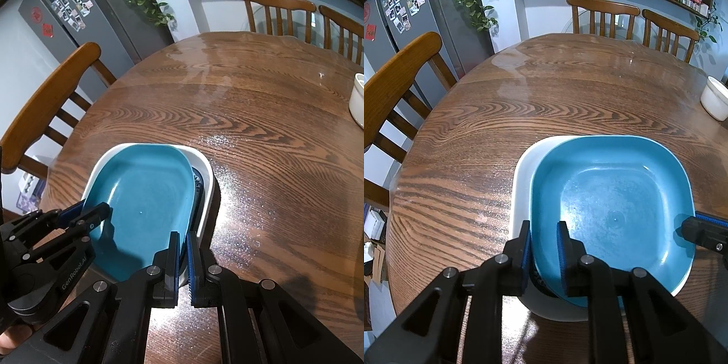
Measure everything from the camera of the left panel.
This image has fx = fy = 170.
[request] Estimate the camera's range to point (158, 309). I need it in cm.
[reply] 12.7 centimeters
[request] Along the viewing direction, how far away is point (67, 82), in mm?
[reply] 331 millimeters
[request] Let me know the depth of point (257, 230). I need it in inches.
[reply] 5.3 inches
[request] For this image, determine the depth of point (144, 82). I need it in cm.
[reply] 30.0 centimeters
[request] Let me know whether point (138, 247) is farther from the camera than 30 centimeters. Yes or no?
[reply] no
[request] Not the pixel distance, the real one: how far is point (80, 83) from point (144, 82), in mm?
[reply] 1182 millimeters
